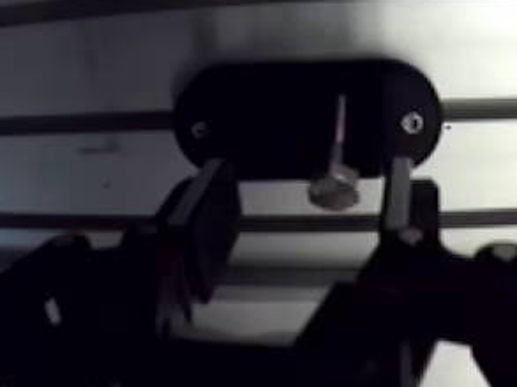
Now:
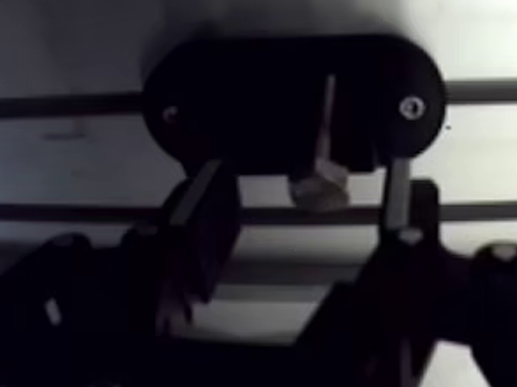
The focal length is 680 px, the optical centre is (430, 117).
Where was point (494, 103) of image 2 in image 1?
[487, 120]
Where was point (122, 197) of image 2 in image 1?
[150, 206]
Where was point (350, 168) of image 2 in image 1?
[360, 173]
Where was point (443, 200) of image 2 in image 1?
[441, 204]
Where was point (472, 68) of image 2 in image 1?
[466, 88]
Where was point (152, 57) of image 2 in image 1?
[183, 79]
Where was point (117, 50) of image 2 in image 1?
[151, 72]
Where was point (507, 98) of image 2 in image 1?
[498, 115]
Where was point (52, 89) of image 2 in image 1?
[89, 107]
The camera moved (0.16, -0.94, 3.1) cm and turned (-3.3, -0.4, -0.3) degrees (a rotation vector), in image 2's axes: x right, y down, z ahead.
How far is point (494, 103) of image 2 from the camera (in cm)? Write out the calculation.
Same point in image 1: (487, 120)
Lens distortion: small
Corrected for the turn = (487, 120) rotated by (3.3, 0.4, 0.3) degrees = (492, 81)
Parallax in y = 81 − 103 = -22 px
Pixels from centre = 81 − 117 = -36 px
Depth = (focal length × move down − pixels from centre × move ahead) ÷ parallax = (680 × (-0.94) − (-36) × 3.1) ÷ (-22) = (-639.2 − (-111.6)) ÷ (-22) = -527.6 ÷ (-22) = 24.0 cm
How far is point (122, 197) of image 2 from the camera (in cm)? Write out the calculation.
Same point in image 1: (150, 206)
Lens distortion: too large to triangulate
Estimated depth ≈ 24.7 cm
